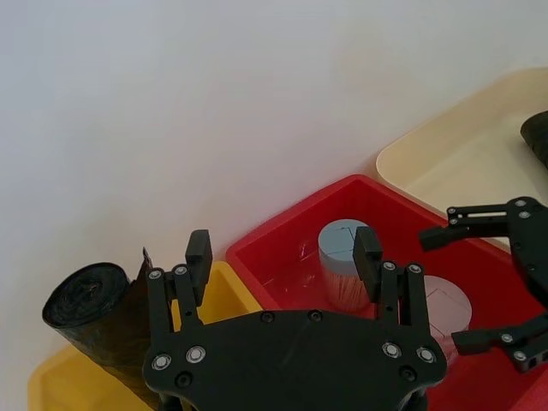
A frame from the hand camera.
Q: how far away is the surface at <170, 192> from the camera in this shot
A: Around 11.1 in.
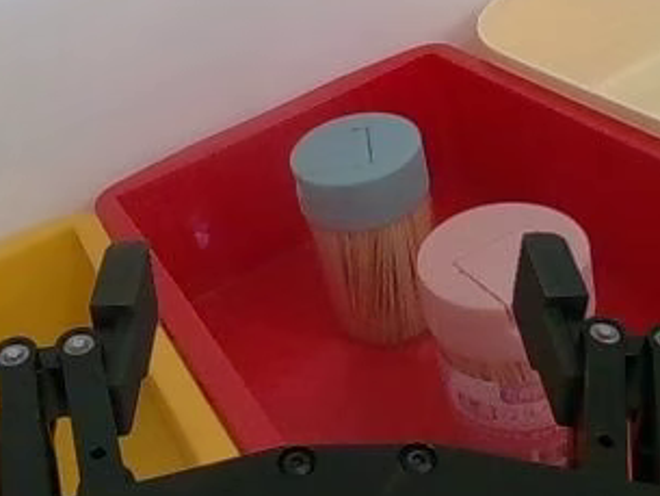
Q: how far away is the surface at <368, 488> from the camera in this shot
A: Around 4.3 in.
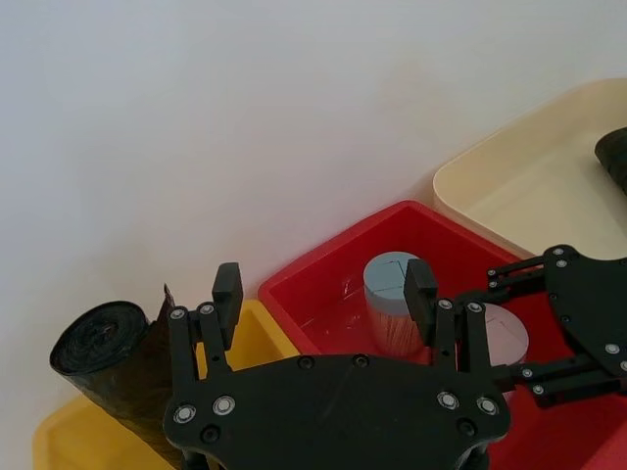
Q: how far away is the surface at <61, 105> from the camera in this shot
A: Around 8.2 in.
